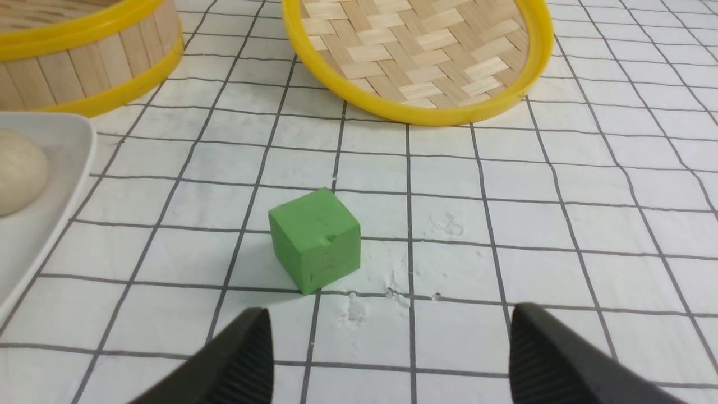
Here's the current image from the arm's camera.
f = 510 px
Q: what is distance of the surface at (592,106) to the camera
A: Roughly 0.405 metres.
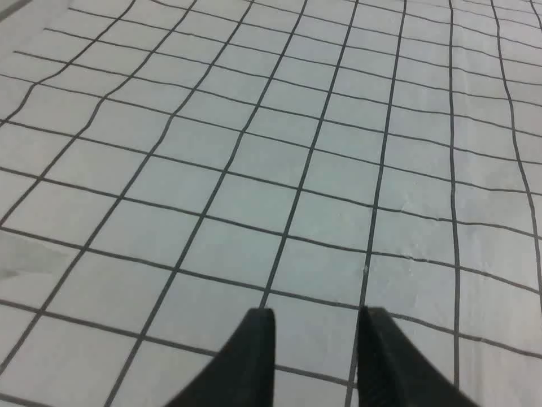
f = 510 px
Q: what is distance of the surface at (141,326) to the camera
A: Roughly 0.239 metres.
